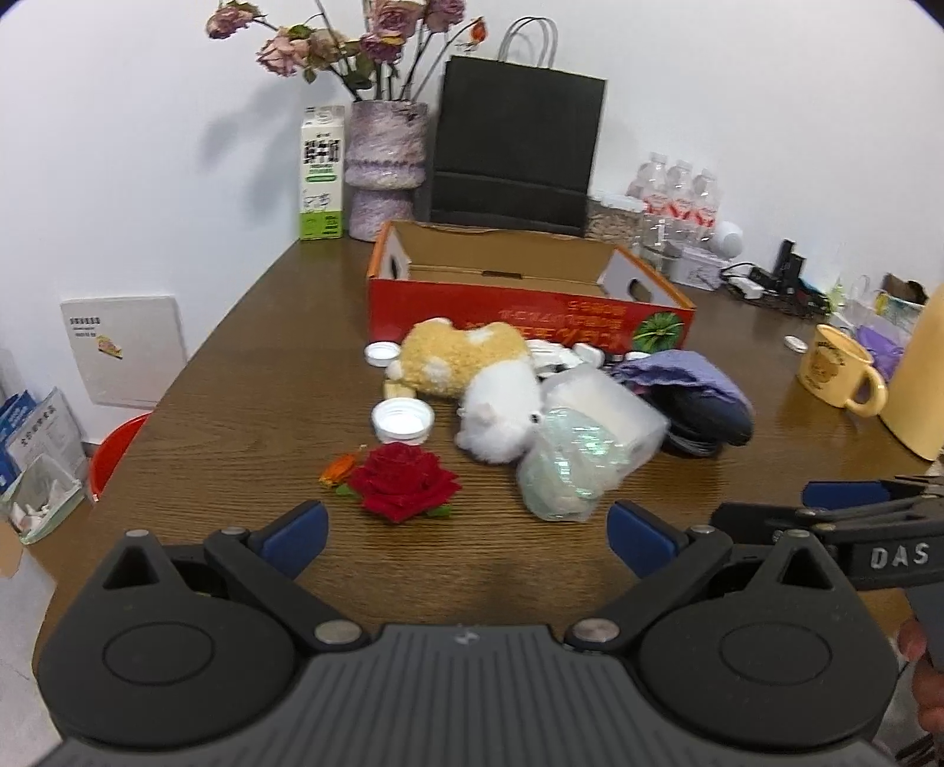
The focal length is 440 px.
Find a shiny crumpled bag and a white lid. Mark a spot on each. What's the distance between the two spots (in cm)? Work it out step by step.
Shiny crumpled bag: at (564, 466), depth ≈ 24.1 cm
White lid: at (403, 419), depth ≈ 30.3 cm
Difference across the image ≈ 10.1 cm
Depth difference = 30.3 - 24.1 = 6.2 cm
Straight-line distance = √(difference across the image² + depth difference²) = √(10.1² + 6.2²) = 11.9 cm
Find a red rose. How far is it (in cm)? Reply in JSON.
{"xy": [405, 481], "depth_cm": 23.9}
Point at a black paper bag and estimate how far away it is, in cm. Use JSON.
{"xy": [514, 145], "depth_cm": 61.4}
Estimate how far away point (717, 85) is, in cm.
61.2
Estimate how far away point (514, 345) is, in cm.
32.8
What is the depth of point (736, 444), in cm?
29.8
